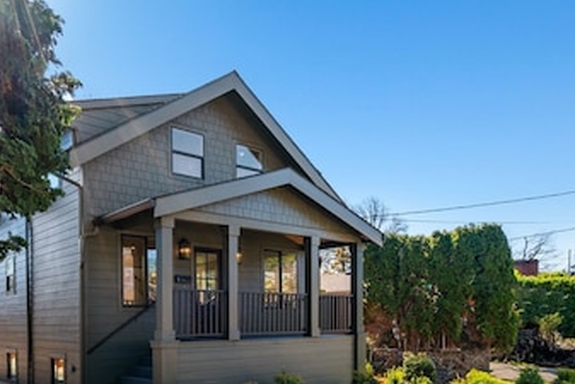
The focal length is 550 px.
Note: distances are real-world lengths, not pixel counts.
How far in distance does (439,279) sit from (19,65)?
14093 mm

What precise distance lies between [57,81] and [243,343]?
21.1 ft

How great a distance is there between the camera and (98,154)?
10.7 m

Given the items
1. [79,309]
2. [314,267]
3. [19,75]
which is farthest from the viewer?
[314,267]

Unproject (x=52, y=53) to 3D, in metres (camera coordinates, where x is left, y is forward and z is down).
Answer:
(2.66, 6.07, -1.55)

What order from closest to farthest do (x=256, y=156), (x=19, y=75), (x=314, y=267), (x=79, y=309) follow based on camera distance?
(x=19, y=75)
(x=79, y=309)
(x=314, y=267)
(x=256, y=156)

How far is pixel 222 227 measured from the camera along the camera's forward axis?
1147 centimetres

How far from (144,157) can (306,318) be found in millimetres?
5131

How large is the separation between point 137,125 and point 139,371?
5031 mm

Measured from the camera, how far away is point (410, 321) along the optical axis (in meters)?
17.0

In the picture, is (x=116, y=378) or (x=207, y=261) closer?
(x=116, y=378)

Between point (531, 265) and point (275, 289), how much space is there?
3703cm

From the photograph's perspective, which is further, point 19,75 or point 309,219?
point 309,219

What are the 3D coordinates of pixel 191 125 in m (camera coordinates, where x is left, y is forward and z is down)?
(2.28, 12.87, -1.54)

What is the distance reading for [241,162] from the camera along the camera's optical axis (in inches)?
556

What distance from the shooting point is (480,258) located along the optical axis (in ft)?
56.0

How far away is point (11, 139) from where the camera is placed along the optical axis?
5577 mm

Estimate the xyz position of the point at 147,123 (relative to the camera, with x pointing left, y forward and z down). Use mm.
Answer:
(2985, 11499, -1429)

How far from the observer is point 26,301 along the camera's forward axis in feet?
41.3

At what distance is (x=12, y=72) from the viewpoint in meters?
5.52

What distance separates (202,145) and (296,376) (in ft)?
18.7

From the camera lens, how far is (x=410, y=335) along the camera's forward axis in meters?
17.3
